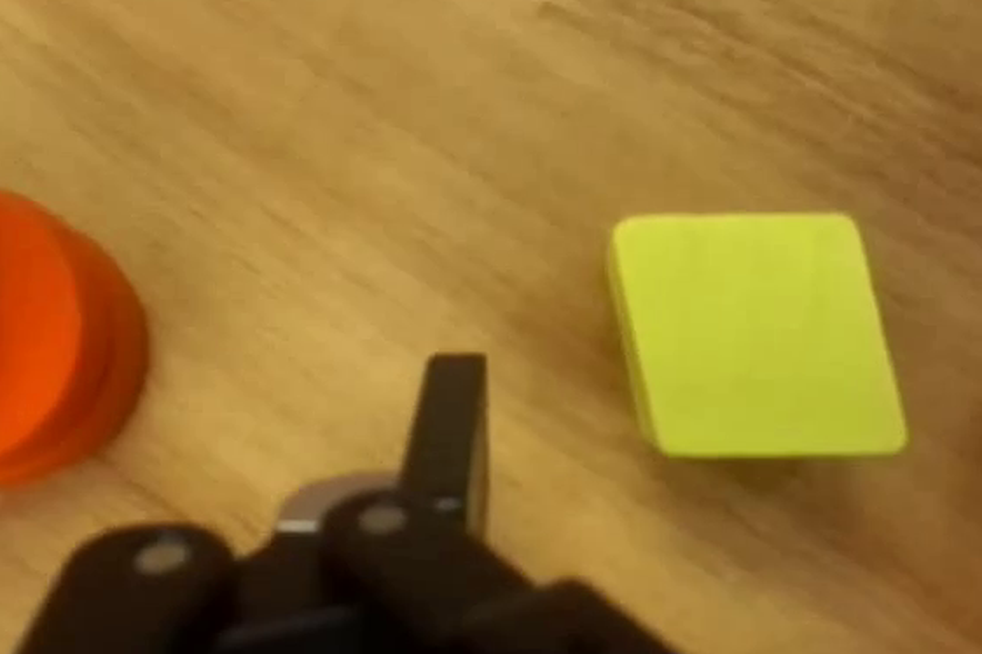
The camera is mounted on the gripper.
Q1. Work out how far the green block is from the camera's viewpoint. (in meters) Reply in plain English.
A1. I'd say 0.147m.

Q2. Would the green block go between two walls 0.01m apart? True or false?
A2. False.

